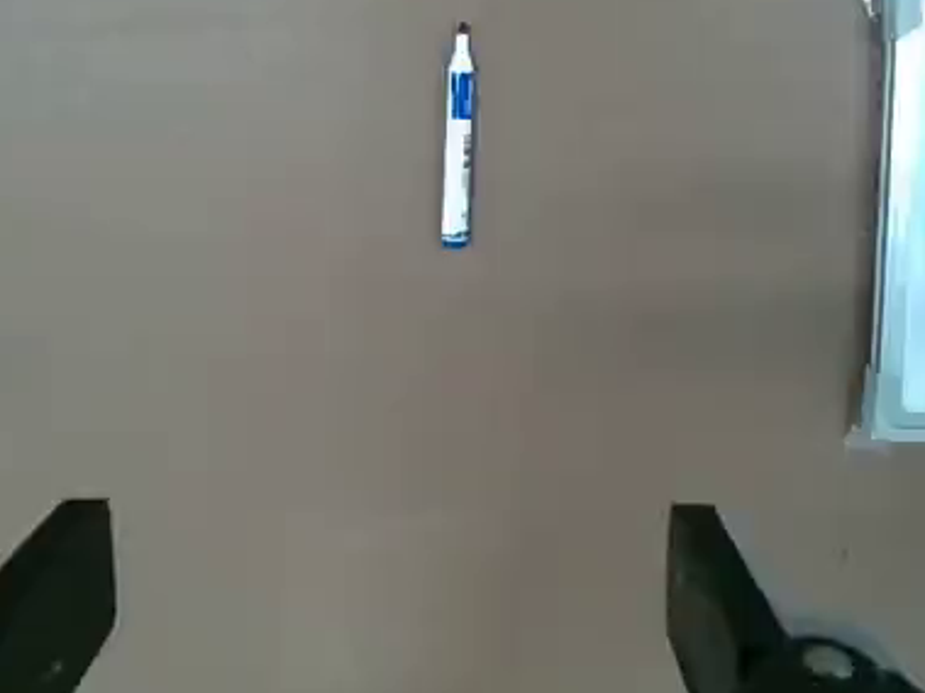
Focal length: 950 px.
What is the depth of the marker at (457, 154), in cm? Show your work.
Real size ≈ 13.8 cm
Edge pixels: (454, 248), (462, 23)
Size in the image = √((462 − 454)² + (248 − 23)²) = 225 px
Depth = focal length × real size ÷ size in the image = 950 × 13.8 ÷ 225 = 58.3 cm
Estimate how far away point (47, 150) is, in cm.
59.6
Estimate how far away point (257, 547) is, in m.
0.62
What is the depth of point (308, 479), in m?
0.62
